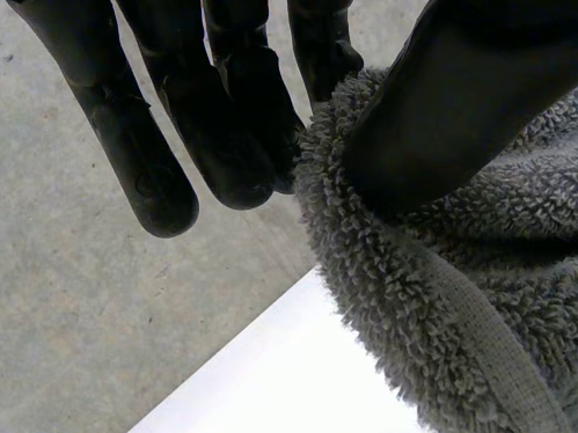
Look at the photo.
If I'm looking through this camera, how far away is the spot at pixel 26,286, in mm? 592 mm
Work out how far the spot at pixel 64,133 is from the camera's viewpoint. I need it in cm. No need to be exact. 62 cm
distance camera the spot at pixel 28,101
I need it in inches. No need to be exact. 24 in
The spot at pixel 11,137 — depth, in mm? 600 mm
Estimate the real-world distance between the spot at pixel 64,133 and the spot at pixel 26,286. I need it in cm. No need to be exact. 21 cm
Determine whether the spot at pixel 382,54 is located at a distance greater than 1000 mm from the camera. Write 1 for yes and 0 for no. 0
